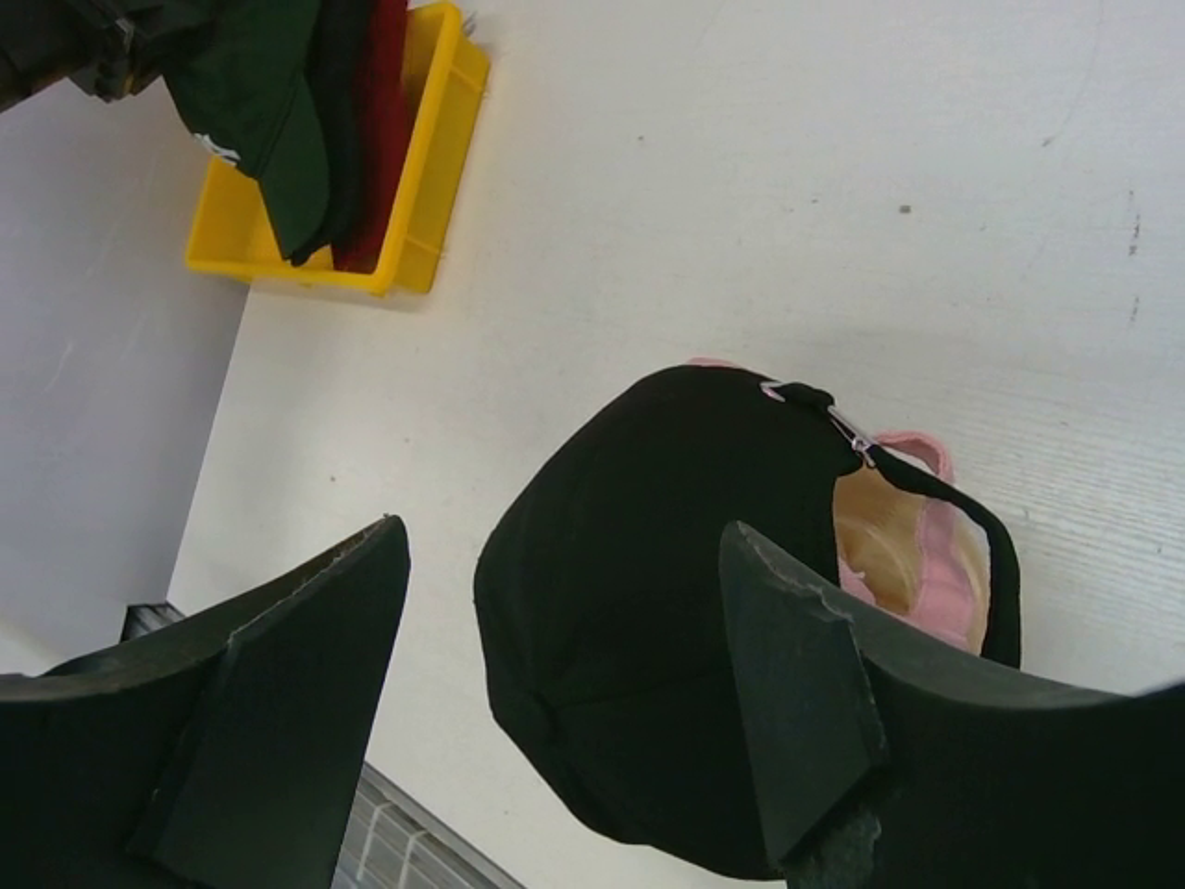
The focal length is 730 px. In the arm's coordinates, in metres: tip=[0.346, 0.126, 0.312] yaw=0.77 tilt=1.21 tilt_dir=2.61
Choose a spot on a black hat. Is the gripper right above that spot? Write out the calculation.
Black hat: at (648, 612)
Where the gripper would land: (694, 559)
Gap right in the image: about -0.013 m
Gap up in the image: about -0.014 m
Image right, in the arm's axes = (cos(yaw), sin(yaw)) = (cos(0.77), sin(0.77)) = (0.718, 0.696)
Image up, in the arm's axes = (-sin(yaw), cos(yaw)) = (-0.696, 0.718)
Move = gap right * image right + gap up * image up = -0.013 * (0.718, 0.696) + (-0.014) * (-0.696, 0.718) = (0.000, -0.019) m
New position = tip + move = (0.346, 0.126) + (0.000, -0.019) = (0.346, 0.107) m
Distance to move = sqrt(0.000^2 + (-0.019)^2) = 0.019 m
Lined up (within 0.02 m)? 0.019 < 0.02, so yes
